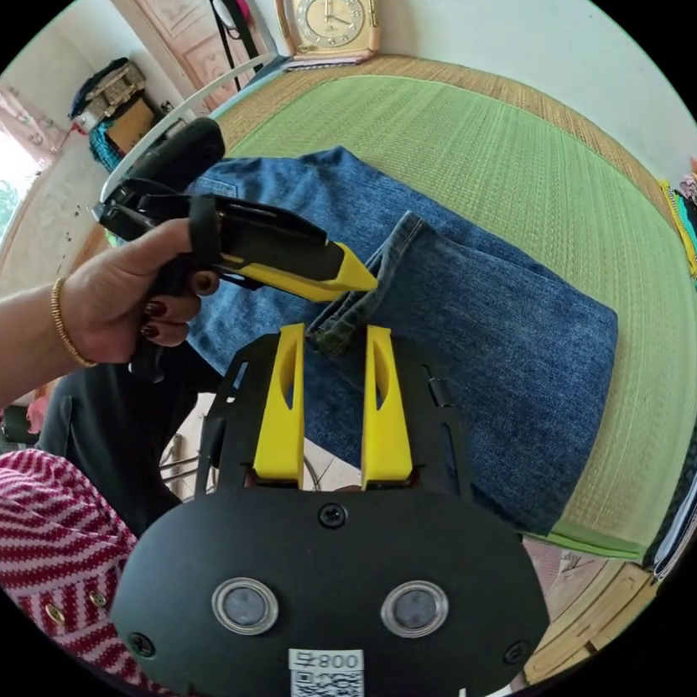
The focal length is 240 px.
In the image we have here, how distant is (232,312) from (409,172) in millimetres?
348

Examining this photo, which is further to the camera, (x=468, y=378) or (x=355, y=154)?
(x=355, y=154)

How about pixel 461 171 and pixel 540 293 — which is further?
pixel 461 171

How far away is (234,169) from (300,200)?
0.197 metres

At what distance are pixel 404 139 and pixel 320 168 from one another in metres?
0.189

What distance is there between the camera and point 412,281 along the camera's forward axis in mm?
246

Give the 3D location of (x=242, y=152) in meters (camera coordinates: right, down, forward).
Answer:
(-0.255, -0.482, 0.422)

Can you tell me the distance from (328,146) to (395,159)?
14.8 centimetres

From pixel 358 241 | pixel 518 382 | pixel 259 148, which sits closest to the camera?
pixel 518 382

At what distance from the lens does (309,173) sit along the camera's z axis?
0.307 meters

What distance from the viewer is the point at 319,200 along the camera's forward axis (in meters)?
0.298

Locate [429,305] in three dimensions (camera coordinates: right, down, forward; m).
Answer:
(0.085, -0.044, 0.238)

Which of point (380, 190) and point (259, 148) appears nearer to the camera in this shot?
point (380, 190)

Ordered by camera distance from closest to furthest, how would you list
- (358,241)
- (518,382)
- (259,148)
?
(518,382)
(358,241)
(259,148)

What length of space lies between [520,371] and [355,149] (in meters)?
0.448

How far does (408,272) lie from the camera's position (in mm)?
248

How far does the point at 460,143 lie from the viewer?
310 millimetres

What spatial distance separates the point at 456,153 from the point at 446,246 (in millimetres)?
243

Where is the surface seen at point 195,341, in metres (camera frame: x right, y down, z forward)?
(-0.194, -0.007, 0.263)

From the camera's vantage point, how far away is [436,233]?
0.841ft

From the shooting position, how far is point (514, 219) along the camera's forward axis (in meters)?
0.268

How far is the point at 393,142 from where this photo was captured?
33.8 cm

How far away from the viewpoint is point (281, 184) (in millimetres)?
320
